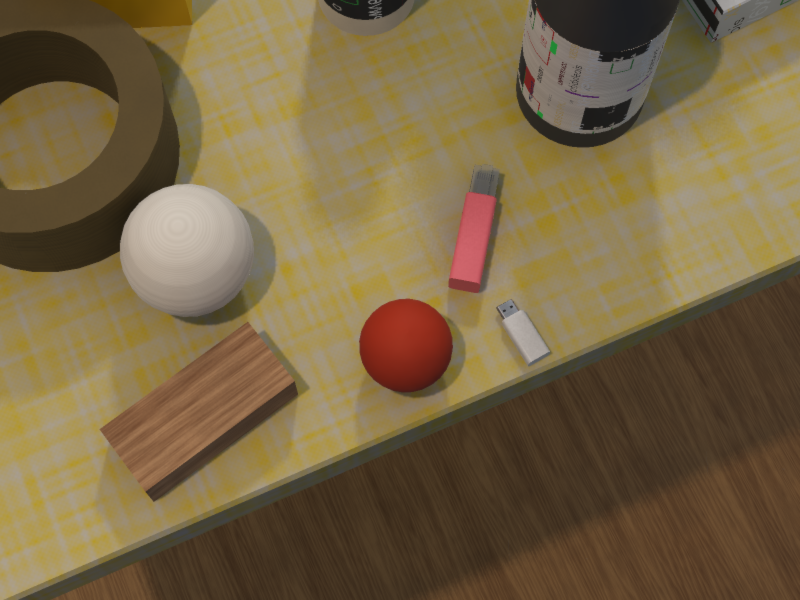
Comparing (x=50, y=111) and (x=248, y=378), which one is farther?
(x=50, y=111)

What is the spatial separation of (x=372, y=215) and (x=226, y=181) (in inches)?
2.71

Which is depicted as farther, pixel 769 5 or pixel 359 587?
pixel 359 587

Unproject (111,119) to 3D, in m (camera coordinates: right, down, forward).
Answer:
(-0.134, -0.084, 0.674)

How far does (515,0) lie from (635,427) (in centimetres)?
64.4

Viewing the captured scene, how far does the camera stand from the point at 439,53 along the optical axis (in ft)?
2.248

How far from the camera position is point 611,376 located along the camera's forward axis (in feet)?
4.207

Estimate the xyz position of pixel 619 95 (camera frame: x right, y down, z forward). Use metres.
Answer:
(0.094, -0.088, 0.623)

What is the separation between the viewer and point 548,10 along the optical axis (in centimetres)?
57.9

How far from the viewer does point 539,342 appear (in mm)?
632

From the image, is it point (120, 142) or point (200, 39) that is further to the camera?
point (200, 39)

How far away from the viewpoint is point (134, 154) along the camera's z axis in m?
0.616

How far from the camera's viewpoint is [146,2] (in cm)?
66.8

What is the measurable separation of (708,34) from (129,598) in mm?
752

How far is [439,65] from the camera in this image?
26.89 inches

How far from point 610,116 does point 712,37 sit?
79 millimetres

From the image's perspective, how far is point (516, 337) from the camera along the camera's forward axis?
633 mm

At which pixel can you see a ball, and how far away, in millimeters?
(186, 250), 594 millimeters
